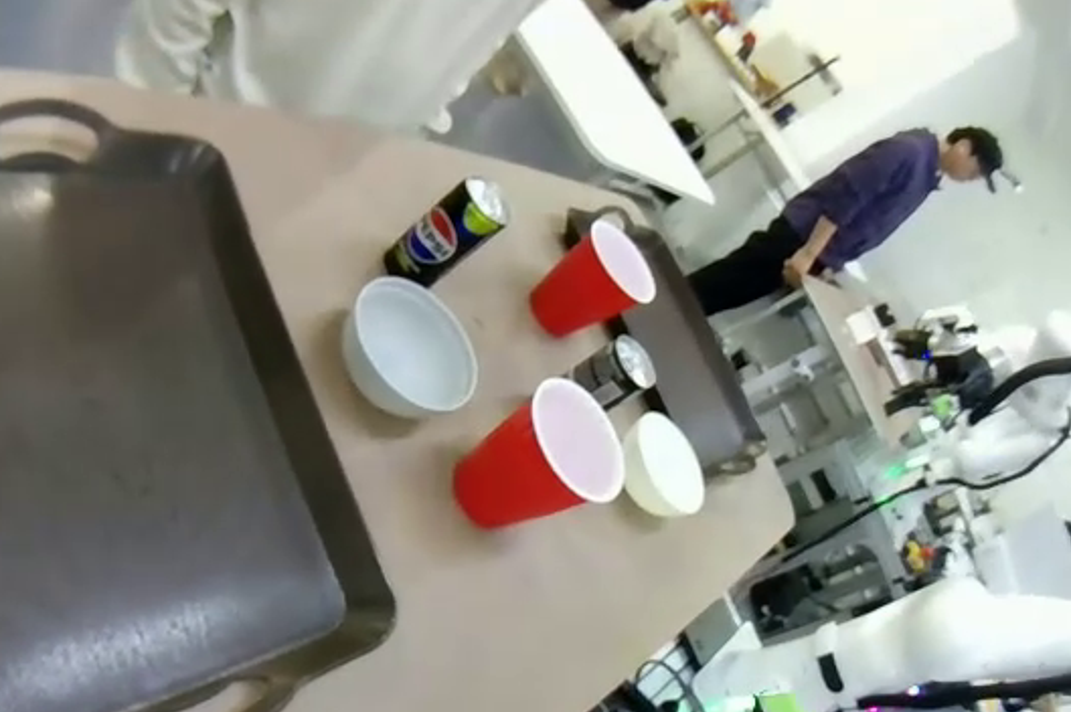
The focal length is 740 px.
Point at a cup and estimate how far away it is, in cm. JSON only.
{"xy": [553, 458], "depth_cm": 49.8}
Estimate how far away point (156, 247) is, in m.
0.44
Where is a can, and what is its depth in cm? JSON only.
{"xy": [460, 225], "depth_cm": 56.0}
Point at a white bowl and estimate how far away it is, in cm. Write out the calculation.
Location: (409, 357)
Edge pixels: (357, 302), (460, 405)
Size in pixels = √((460 − 357)² + (405 − 302)²) = 146 px
True size ≈ 10.9 cm
Depth = focal length × true size ÷ size in pixels = 740 × 10.9 ÷ 146 = 55.2 cm
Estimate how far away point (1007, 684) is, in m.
0.78
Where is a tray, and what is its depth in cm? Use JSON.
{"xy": [122, 530], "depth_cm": 35.2}
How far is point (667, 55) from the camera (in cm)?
426.3
